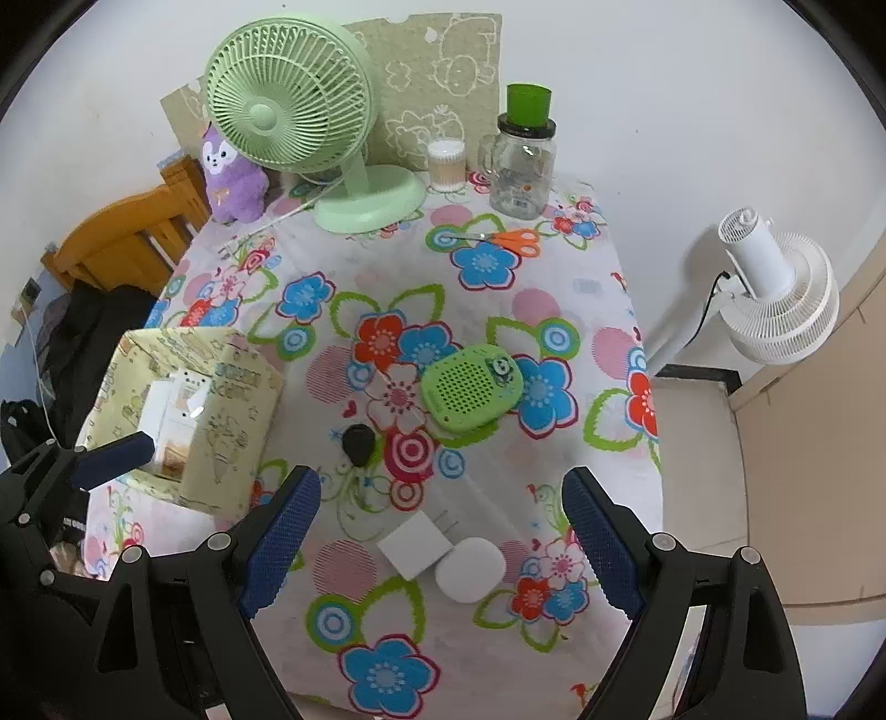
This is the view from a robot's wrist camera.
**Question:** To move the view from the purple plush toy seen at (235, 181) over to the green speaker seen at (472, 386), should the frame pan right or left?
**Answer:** Right

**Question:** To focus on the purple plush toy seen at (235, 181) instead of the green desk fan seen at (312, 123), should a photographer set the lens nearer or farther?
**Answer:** Farther

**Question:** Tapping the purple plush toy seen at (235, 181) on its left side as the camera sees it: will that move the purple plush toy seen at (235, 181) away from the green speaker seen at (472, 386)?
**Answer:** No

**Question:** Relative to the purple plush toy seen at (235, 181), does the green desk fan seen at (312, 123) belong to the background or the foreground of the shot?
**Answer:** The foreground

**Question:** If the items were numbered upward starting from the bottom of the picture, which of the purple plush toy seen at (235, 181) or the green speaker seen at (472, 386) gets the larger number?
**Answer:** The purple plush toy

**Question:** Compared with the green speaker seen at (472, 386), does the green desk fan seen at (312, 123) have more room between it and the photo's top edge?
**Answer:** No

